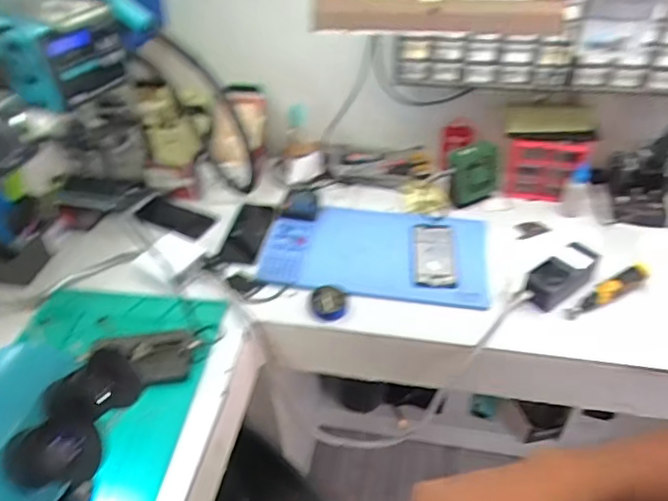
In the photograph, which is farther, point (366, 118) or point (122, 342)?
point (366, 118)

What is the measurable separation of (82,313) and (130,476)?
0.922 feet

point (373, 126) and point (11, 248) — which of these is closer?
point (11, 248)

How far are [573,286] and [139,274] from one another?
68.1cm

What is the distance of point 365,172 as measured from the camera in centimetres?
106.0

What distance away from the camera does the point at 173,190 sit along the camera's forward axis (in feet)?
3.326

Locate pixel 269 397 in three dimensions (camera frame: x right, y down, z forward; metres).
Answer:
(-0.120, 0.272, 0.992)

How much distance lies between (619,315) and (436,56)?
48.7cm

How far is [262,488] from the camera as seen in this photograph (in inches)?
48.86

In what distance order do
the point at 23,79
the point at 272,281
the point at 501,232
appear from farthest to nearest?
the point at 501,232 → the point at 272,281 → the point at 23,79

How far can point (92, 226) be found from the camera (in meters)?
0.964

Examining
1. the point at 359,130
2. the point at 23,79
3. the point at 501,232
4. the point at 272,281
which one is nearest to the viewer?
the point at 23,79

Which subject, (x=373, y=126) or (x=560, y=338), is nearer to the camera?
(x=560, y=338)

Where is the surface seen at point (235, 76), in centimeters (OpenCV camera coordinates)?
(-18.8, -33.4, 102.3)

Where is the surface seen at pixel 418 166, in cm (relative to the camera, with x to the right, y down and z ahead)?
(16.9, -16.6, 106.2)

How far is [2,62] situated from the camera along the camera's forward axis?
0.667 meters

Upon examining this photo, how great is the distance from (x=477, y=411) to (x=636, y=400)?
0.657 m

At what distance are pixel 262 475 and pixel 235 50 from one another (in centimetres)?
91.4

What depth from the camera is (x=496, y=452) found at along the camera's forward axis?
1437 mm

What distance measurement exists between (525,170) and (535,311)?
0.321 metres

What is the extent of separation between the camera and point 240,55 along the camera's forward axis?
3.089 feet

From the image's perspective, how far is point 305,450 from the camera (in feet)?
3.042

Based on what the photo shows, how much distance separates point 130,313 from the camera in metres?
0.831
